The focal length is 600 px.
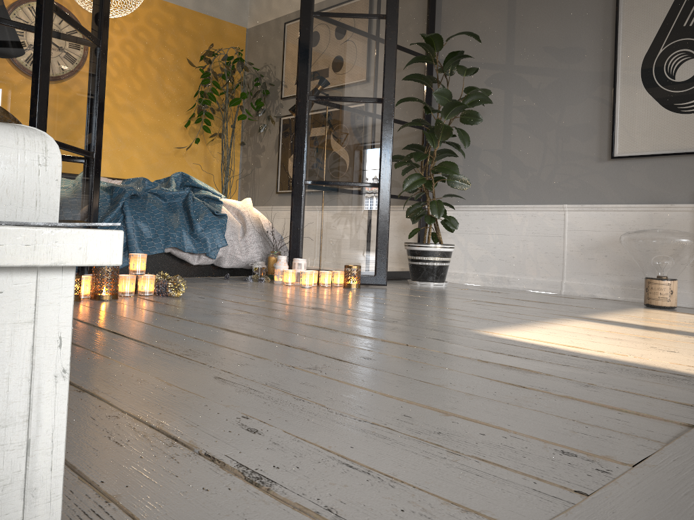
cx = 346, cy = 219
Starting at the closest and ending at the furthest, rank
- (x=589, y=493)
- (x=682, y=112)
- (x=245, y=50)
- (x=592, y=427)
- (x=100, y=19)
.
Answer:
(x=589, y=493) → (x=592, y=427) → (x=100, y=19) → (x=682, y=112) → (x=245, y=50)

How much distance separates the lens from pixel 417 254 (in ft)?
13.6

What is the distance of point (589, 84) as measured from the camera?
3955 mm

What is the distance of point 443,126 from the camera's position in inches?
150

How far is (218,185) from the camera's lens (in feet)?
21.5

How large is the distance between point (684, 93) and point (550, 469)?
334 centimetres

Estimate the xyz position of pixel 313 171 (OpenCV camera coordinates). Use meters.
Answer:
(-0.22, -0.31, 3.90)

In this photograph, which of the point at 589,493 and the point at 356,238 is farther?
the point at 356,238

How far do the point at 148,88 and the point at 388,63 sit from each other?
10.1 ft

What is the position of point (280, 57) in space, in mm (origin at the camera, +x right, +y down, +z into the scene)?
(-699, -1707, 6346)

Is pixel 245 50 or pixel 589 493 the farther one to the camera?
pixel 245 50

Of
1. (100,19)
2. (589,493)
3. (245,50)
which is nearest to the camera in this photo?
(589,493)

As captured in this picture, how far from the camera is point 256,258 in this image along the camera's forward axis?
4.07 m

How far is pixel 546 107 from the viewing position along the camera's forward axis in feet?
13.7

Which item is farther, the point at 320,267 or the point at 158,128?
the point at 158,128

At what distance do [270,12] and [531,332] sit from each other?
17.4ft

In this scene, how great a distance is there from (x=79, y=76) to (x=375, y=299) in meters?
1.78

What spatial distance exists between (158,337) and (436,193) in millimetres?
3337

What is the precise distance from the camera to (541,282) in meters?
4.11

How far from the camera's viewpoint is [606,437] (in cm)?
102

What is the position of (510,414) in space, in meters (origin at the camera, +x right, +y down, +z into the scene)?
(0.31, 0.37, 1.13)

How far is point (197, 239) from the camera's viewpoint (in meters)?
3.83

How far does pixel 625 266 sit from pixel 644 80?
116 cm
